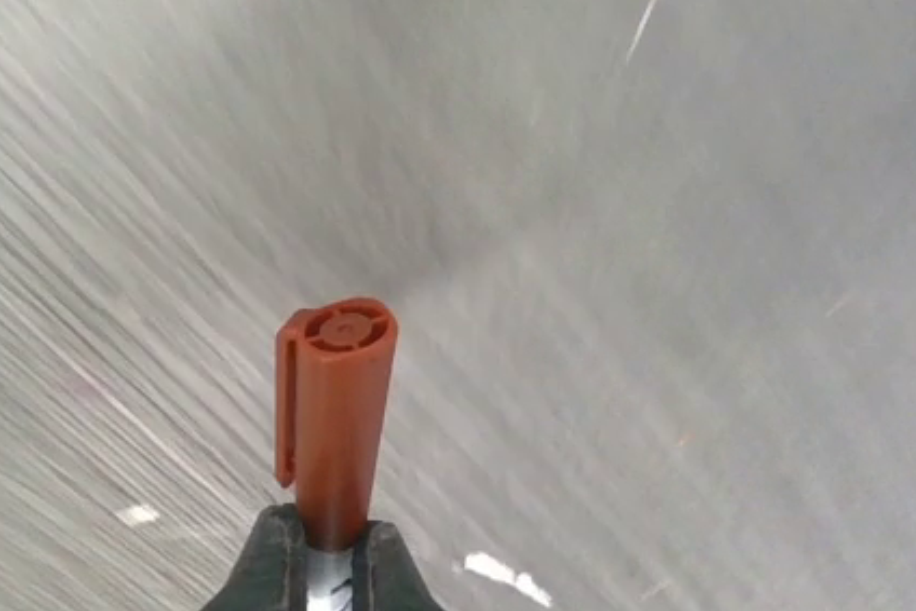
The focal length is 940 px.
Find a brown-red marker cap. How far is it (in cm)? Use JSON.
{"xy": [338, 342], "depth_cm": 10.8}
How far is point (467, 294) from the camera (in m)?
0.186
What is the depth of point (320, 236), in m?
0.178
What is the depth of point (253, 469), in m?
0.211
